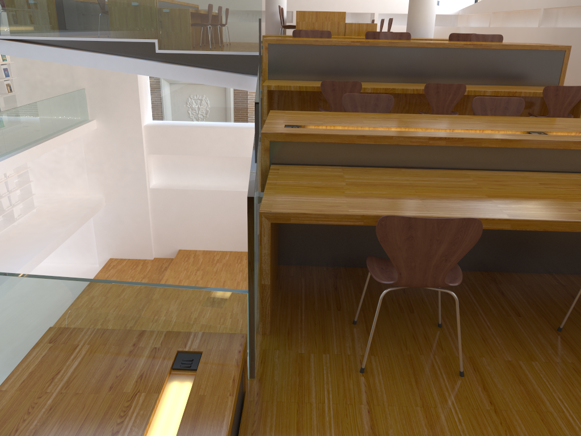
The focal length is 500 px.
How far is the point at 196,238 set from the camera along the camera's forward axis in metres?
13.8

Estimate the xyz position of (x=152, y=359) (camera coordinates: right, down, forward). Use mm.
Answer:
(-482, 494, 1755)

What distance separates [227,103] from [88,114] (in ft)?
11.3

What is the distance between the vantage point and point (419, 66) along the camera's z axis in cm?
531

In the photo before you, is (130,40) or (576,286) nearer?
(576,286)

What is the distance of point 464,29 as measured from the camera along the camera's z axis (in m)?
11.1

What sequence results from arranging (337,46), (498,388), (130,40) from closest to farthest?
(498,388) < (337,46) < (130,40)

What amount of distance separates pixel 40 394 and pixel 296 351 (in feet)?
3.35

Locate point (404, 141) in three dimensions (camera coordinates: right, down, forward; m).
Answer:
(0.62, -0.42, 2.74)

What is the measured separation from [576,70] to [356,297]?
5565 mm

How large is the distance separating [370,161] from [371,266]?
865 mm

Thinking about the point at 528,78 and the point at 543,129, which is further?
the point at 528,78

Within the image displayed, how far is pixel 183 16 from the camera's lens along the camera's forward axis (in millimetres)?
7579

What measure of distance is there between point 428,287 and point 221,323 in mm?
823

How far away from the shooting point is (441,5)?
38.5 ft

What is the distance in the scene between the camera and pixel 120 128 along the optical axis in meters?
12.6

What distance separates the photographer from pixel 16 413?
1.50m

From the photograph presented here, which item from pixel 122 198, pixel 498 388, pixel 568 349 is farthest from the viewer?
pixel 122 198

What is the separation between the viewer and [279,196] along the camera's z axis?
7.51ft

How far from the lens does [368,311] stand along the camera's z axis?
2.52 m

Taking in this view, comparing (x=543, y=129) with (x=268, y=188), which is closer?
(x=268, y=188)

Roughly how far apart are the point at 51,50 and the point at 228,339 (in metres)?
7.55

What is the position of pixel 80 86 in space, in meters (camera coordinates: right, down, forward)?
(-5.13, -3.21, 12.28)
